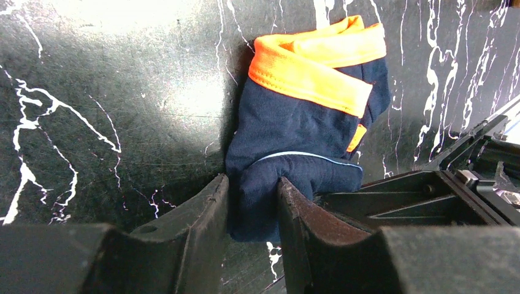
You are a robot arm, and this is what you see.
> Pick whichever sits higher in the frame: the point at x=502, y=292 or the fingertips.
The fingertips
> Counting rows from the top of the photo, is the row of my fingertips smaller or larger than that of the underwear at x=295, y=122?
Larger
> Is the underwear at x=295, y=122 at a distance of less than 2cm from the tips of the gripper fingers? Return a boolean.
False
